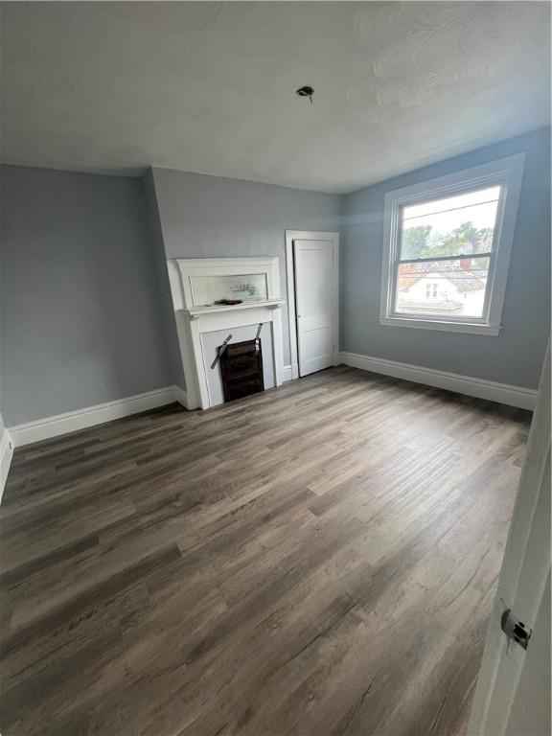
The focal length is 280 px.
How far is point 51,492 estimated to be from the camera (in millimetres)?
2189

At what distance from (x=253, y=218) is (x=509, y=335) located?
3.10 meters

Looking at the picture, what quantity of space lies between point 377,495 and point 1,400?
11.3 feet

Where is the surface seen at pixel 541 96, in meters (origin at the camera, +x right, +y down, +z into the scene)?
(1.82, -1.86, 1.94)

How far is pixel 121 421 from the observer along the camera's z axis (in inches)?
128

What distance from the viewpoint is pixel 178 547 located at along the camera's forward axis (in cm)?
165

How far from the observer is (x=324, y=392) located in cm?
369

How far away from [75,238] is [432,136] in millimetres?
3431

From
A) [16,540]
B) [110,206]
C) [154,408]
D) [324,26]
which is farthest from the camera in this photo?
[154,408]

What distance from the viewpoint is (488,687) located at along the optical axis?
1.84 ft

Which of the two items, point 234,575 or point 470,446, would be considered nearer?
point 234,575

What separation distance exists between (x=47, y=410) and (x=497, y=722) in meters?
3.68

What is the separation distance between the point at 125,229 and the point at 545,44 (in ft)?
11.1

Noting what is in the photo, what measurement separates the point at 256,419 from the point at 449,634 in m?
2.19

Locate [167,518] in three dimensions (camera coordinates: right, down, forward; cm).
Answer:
(-71, 99, 186)

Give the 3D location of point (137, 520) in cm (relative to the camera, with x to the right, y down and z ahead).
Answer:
(-91, 100, 186)

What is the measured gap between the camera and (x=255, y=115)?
77.2 inches

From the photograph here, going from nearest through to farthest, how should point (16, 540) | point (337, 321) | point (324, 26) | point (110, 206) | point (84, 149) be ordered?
point (324, 26) < point (16, 540) < point (84, 149) < point (110, 206) < point (337, 321)

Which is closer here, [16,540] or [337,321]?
[16,540]

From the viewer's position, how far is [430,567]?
57.3 inches

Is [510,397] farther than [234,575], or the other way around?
[510,397]

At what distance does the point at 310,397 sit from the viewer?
11.7 ft

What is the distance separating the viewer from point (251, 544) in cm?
163
